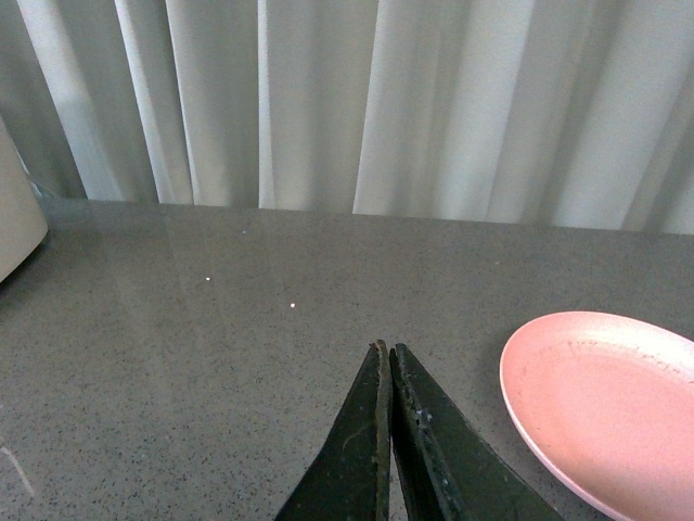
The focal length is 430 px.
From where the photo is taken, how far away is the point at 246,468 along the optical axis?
1.077ft

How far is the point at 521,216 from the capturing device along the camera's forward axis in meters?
0.68

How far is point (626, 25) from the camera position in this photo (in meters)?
0.53

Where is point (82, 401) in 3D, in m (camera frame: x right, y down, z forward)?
(-0.236, 0.120, 0.384)

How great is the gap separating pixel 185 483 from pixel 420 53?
0.55 m

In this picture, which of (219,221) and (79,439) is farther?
(219,221)

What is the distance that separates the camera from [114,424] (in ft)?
1.19

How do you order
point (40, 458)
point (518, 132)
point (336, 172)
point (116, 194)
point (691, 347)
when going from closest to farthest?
1. point (40, 458)
2. point (691, 347)
3. point (518, 132)
4. point (336, 172)
5. point (116, 194)

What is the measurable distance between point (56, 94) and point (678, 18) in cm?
84.2

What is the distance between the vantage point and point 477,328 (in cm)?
46.7

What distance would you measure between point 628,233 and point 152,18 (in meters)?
0.75

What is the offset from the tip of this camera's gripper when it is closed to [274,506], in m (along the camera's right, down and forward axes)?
(-0.059, 0.147, 0.201)

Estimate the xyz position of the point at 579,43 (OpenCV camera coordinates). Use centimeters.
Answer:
(29.7, -28.3, 54.5)

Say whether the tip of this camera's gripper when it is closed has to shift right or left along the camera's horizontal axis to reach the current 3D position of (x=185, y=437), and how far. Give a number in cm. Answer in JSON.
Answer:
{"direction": "left", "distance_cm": 14.0}

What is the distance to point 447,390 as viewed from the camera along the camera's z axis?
1.292ft

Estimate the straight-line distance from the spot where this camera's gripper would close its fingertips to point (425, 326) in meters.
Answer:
0.38

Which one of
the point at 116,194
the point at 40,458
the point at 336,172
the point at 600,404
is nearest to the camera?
the point at 40,458

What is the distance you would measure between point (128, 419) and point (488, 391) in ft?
1.04

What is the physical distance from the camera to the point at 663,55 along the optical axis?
529 millimetres

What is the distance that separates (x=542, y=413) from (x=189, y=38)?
59.7 centimetres

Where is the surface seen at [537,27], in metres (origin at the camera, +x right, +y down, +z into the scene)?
(0.235, -0.294, 0.527)

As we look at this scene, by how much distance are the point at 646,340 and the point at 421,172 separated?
37.5 centimetres

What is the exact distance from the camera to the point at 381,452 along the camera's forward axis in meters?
0.07

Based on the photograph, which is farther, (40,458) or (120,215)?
(120,215)

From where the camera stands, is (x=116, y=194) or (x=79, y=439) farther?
(x=116, y=194)

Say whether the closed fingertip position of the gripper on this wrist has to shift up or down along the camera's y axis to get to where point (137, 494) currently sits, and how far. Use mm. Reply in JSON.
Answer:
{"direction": "down", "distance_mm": 143}

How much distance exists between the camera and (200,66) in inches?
23.12
